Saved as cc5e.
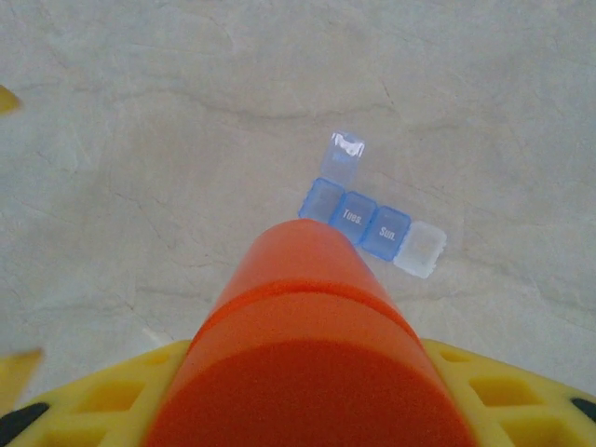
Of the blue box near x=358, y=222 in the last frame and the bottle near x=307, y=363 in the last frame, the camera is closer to the bottle.
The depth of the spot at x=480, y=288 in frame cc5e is 28.9 cm.
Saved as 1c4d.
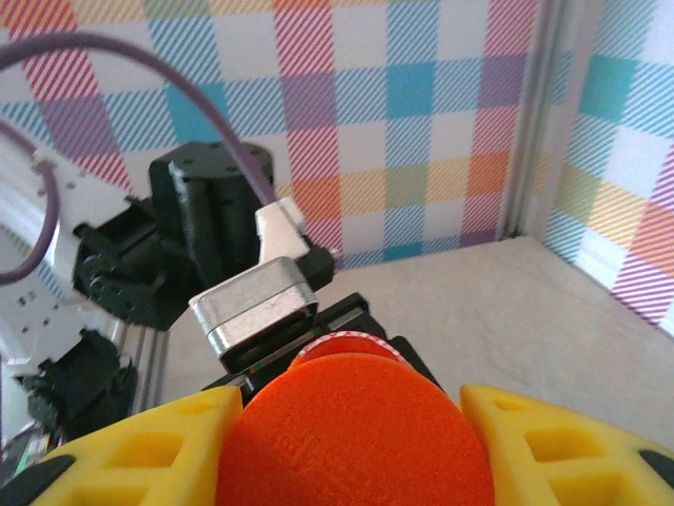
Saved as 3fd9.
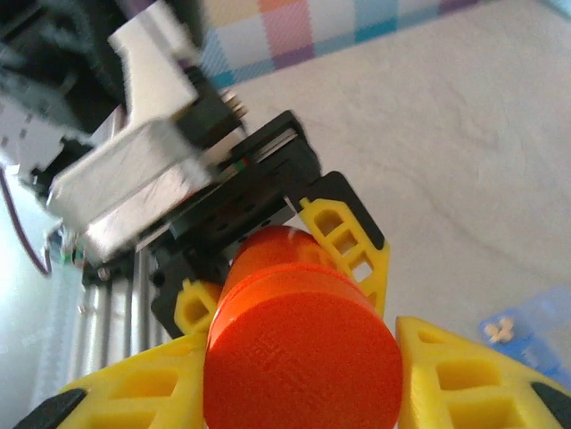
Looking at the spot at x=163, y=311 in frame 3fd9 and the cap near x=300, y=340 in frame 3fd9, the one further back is the spot at x=163, y=311 in frame 3fd9.
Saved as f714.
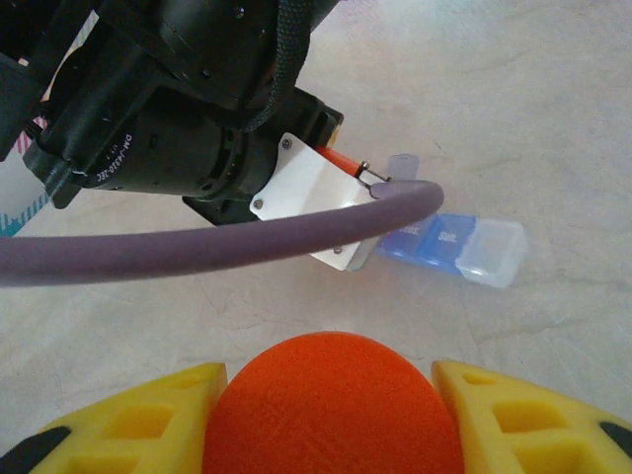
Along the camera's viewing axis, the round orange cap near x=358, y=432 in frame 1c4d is 7.4 cm out.
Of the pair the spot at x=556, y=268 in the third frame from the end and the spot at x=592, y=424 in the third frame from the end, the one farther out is the spot at x=556, y=268 in the third frame from the end.
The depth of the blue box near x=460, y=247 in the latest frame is 25.2 cm.
